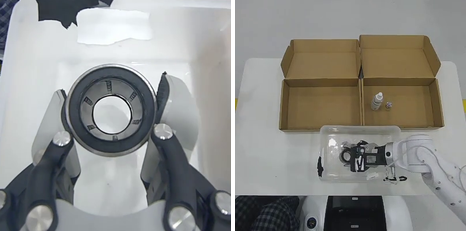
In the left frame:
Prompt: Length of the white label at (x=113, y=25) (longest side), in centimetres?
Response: It measures roughly 6.9 centimetres.

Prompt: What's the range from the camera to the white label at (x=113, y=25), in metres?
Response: 0.178 metres, roughly.

